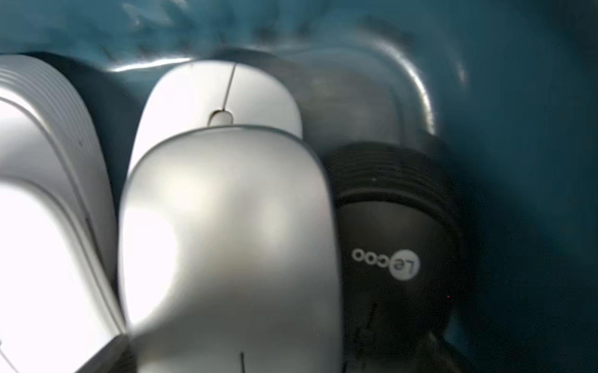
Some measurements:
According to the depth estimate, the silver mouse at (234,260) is 0.08 m from the camera.
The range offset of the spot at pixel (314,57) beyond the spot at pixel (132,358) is 0.04 m.
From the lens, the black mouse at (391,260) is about 0.10 m away.
